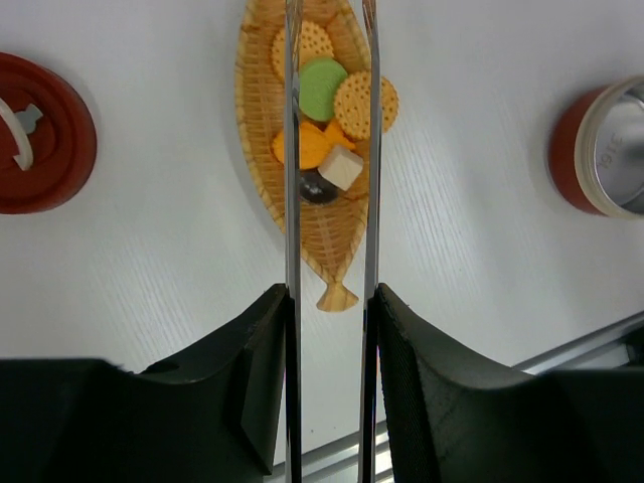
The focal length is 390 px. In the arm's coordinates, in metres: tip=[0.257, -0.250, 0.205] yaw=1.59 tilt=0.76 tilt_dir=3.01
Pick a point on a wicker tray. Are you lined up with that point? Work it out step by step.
Wicker tray: pixel (334, 226)
Where the gripper would land if lowered straight down: (303, 243)
Error right in the picture ≈ 0.025 m
Error up in the picture ≈ 0.012 m
Picture right, in the arm's axes = (cos(yaw), sin(yaw)) = (cos(1.59), sin(1.59)) = (-0.019, 1.000)
Picture up, in the arm's axes = (-sin(yaw), cos(yaw)) = (-1.000, -0.019)
Move = error right × picture right + error up × picture up = 0.025 × (-0.019, 1.000) + 0.012 × (-1.000, -0.019) = (-0.012, 0.025) m
Goal = tip + move = (0.257, -0.250) + (-0.012, 0.025) = (0.245, -0.225) m
Length of the move = √((-0.012)² + 0.025²) = 0.028 m
Lined up (within 0.02 m)? 0.028 ≥ 0.02, so no
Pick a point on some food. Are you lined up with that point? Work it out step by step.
Food: pixel (323, 74)
Where the gripper would land if lowered straight down: (303, 243)
Error right in the picture ≈ 0.016 m
Error up in the picture ≈ 0.126 m
Picture right, in the arm's axes = (cos(yaw), sin(yaw)) = (cos(1.59), sin(1.59)) = (-0.019, 1.000)
Picture up, in the arm's axes = (-sin(yaw), cos(yaw)) = (-1.000, -0.019)
Move = error right × picture right + error up × picture up = 0.016 × (-0.019, 1.000) + 0.126 × (-1.000, -0.019) = (-0.126, 0.014) m
Goal = tip + move = (0.257, -0.250) + (-0.126, 0.014) = (0.131, -0.236) m
Length of the move = √((-0.126)² + 0.014²) = 0.127 m
Lined up (within 0.02 m)? 0.127 ≥ 0.02, so no
